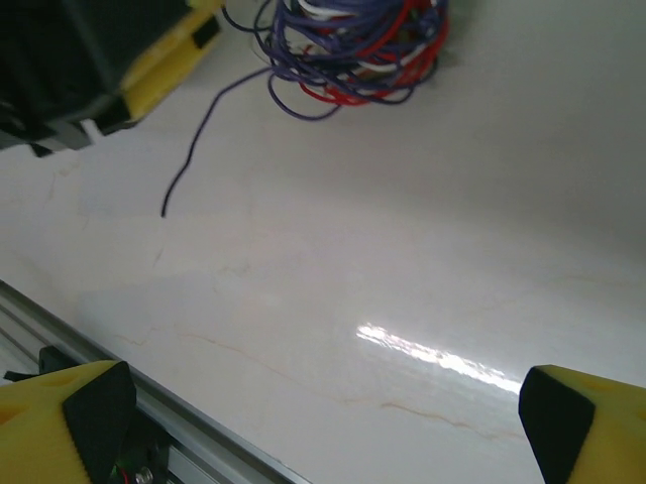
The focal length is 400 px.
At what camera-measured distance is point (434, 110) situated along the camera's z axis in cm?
16.6

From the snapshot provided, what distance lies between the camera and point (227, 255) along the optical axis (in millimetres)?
243

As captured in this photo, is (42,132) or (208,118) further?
(208,118)

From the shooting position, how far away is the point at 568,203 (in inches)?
5.59

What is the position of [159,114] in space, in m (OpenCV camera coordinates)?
(-0.111, -0.088, 0.271)

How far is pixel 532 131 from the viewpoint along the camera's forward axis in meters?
0.147

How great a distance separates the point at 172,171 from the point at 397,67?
17.5 centimetres

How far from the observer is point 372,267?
7.41 inches

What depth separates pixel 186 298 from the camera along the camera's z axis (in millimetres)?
270

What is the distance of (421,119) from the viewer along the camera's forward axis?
0.170 metres

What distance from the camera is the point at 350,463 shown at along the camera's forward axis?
0.668 ft

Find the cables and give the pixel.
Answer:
(353,41)

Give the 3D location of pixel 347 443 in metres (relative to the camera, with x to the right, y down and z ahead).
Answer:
(0.014, 0.104, 0.204)

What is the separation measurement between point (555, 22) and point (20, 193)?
1.599 feet

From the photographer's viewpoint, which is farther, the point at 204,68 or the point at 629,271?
the point at 204,68

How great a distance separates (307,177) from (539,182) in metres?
0.107

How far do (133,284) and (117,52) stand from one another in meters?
0.226

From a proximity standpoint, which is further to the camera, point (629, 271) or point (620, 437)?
point (629, 271)
